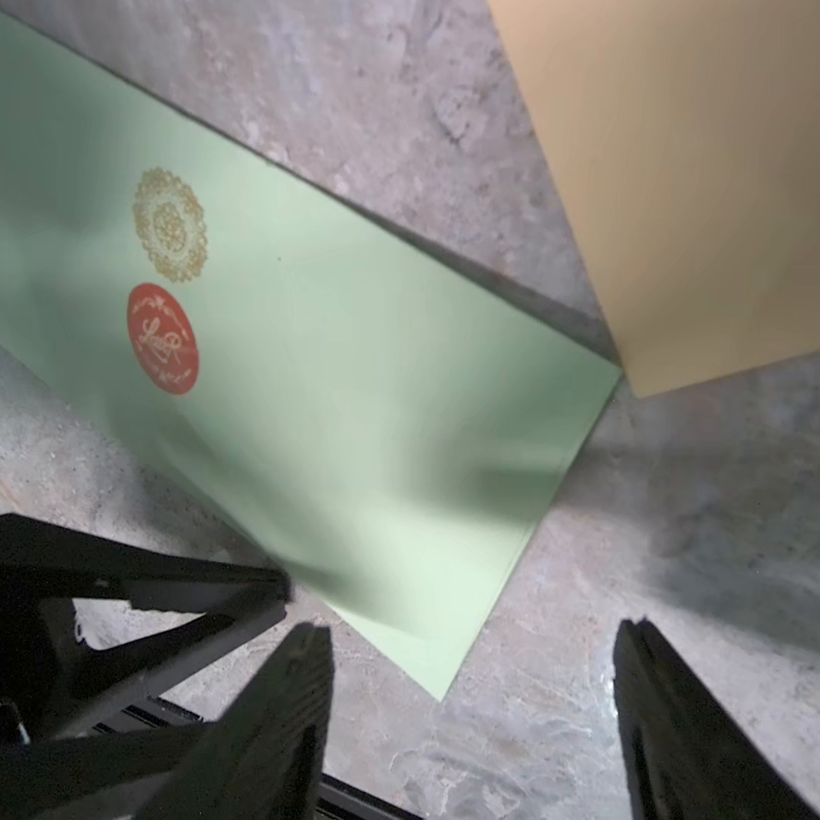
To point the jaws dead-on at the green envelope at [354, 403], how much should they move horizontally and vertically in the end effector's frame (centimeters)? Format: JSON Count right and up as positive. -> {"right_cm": -2.7, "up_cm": 2.3}
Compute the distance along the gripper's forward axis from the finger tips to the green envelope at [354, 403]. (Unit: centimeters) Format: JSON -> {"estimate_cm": 4.2}
